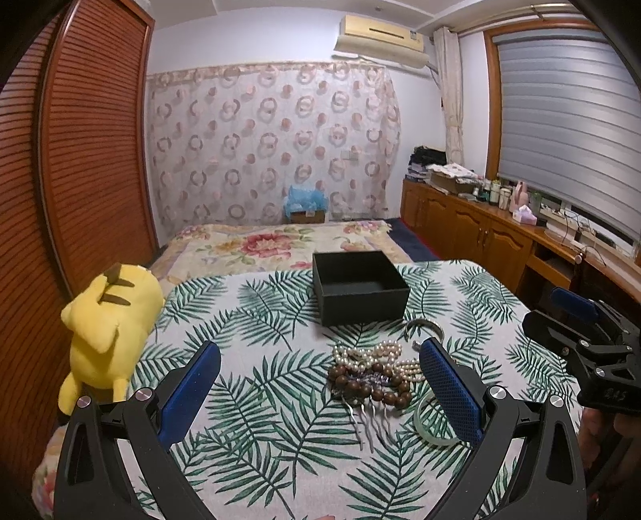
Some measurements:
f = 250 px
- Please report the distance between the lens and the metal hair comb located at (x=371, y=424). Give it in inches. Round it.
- 8 inches.
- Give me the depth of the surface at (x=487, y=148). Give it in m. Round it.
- About 1.52 metres.
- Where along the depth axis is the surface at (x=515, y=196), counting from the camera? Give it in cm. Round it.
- About 122 centimetres from the camera.
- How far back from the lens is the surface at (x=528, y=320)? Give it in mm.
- About 115 millimetres.
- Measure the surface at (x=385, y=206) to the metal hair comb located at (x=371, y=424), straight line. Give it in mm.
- 2302 millimetres or so.
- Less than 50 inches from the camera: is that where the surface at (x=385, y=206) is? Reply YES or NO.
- NO
